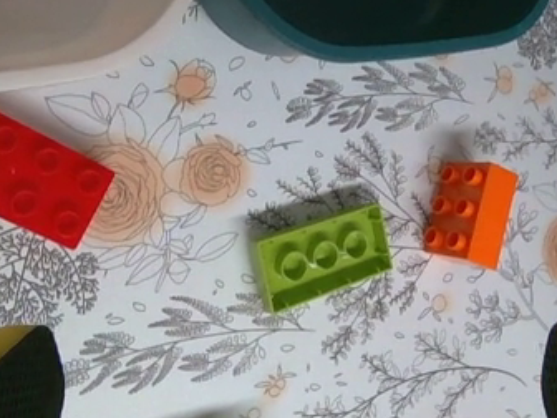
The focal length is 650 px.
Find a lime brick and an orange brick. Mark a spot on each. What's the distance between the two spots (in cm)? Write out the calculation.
Lime brick: at (325, 246), depth ≈ 28.7 cm
Orange brick: at (469, 209), depth ≈ 30.2 cm
Difference across the image ≈ 7.0 cm
Depth difference = 30.2 − 28.7 = 1.5 cm
Distance = √(difference across the image² + depth difference²) = √(7.0² + 1.5²) = 7.2 cm
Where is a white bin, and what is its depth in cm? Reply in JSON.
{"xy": [53, 35], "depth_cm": 24.4}
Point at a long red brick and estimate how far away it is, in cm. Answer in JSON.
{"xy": [7, 171], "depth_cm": 22.0}
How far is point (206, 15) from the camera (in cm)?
27.7
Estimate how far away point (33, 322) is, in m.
0.24
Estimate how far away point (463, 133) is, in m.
0.34
